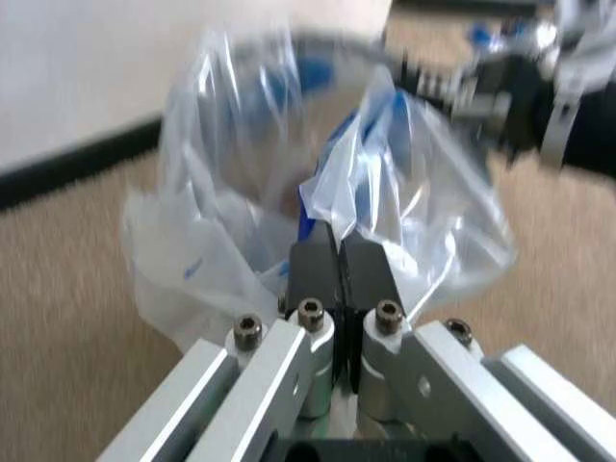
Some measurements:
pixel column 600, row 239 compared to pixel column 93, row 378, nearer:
pixel column 93, row 378
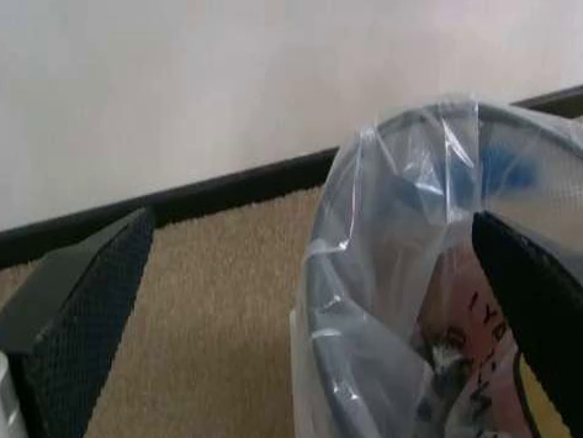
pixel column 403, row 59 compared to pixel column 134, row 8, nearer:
pixel column 134, row 8
